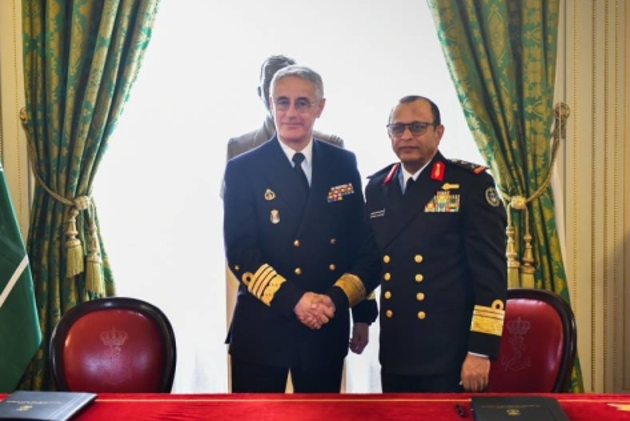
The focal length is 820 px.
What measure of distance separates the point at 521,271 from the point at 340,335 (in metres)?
1.37

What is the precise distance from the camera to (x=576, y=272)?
3.71 metres

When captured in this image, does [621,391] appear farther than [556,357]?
Yes

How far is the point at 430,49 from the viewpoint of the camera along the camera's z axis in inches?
148

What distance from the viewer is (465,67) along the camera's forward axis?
3608mm

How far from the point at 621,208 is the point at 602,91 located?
0.53 meters

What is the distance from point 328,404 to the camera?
5.98ft

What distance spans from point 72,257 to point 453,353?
2.00 m

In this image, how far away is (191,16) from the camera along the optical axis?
3.75 metres

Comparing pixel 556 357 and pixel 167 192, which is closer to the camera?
pixel 556 357

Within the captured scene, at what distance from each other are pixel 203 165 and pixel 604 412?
2388 mm

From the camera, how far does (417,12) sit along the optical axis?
3.73m

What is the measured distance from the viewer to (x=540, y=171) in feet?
11.8

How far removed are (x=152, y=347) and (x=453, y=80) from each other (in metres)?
1.96

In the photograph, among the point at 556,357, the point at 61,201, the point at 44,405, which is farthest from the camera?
the point at 61,201

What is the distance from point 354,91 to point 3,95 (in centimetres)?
159

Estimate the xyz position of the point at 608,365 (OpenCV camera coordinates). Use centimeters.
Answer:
(134, 71, 370)

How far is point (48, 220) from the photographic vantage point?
367 centimetres

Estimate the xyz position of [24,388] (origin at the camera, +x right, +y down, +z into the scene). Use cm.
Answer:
(-128, 79, 364)

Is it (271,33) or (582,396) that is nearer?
(582,396)

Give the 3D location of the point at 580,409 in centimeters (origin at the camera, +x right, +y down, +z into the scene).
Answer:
(58, 44, 177)

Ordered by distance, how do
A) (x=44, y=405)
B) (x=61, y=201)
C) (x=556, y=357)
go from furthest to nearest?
1. (x=61, y=201)
2. (x=556, y=357)
3. (x=44, y=405)

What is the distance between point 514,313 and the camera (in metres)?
2.28
